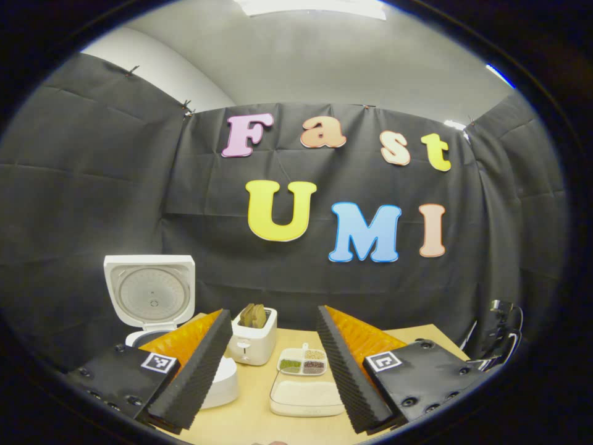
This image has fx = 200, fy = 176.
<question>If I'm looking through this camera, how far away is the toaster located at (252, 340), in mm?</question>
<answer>504 millimeters.</answer>
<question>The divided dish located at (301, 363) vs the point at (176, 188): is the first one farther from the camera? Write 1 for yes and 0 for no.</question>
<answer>0</answer>
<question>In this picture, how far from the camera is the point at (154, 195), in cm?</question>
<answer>91.4 centimeters.</answer>
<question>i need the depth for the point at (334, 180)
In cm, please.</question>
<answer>97.3 centimeters.</answer>
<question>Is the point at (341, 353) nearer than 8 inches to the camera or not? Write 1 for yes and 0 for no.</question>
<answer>1</answer>
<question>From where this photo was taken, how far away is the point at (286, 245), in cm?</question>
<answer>95.4 centimeters.</answer>
